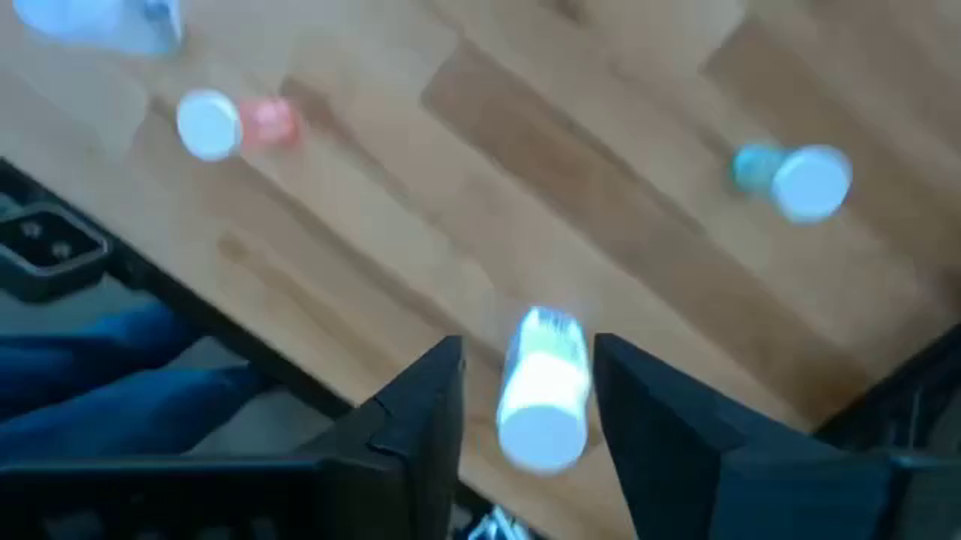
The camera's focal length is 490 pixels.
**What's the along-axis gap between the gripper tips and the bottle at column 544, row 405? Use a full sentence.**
The remaining forward travel before the fingers are even with the bottle at column 544, row 405 is 7.8 centimetres.

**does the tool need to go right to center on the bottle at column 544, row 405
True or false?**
True

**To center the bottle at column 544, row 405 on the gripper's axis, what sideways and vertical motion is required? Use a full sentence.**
In gripper coordinates, pointing the fingers straight at the bottle at column 544, row 405 calls for a shift of 1.2 centimetres right and 7.1 centimetres down.

